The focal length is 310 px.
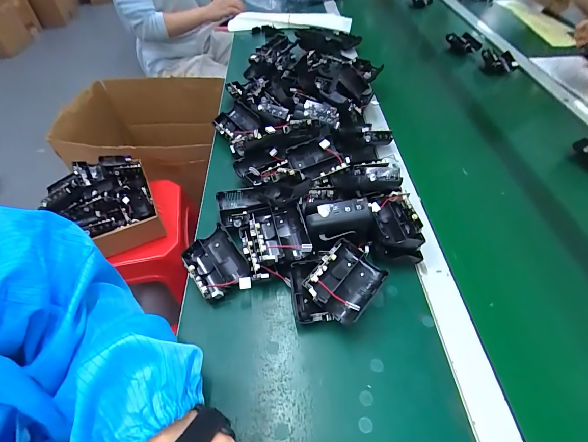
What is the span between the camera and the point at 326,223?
37.6 cm

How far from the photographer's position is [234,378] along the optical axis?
32.7 centimetres

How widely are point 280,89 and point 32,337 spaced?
1.706 feet

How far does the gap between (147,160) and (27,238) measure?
750mm

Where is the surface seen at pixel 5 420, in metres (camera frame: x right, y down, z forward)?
(-0.195, 0.135, 0.210)

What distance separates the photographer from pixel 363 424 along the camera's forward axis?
30.0 centimetres

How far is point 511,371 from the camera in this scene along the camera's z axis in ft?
2.954

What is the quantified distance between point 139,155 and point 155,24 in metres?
0.576

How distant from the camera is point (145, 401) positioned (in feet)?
0.728

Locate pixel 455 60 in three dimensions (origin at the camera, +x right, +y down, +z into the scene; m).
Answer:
(0.454, -0.450, 0.875)

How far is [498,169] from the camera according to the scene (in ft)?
2.532

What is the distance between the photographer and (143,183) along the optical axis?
83.1 centimetres

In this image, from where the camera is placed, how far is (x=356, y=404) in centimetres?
31.1

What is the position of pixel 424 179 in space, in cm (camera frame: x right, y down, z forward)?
(36.0, -11.4, 85.6)

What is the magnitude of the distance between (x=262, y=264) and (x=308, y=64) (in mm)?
545

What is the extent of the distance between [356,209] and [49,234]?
307 millimetres

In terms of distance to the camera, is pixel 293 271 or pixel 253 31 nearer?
pixel 293 271

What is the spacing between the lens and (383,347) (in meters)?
0.347

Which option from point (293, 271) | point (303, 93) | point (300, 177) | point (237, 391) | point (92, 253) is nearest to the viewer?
point (92, 253)

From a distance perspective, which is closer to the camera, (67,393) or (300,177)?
(67,393)

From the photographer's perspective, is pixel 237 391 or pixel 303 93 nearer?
pixel 237 391

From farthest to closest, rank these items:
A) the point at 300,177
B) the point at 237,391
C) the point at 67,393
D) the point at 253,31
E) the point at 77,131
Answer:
the point at 77,131 → the point at 253,31 → the point at 300,177 → the point at 237,391 → the point at 67,393

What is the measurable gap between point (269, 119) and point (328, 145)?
0.149m
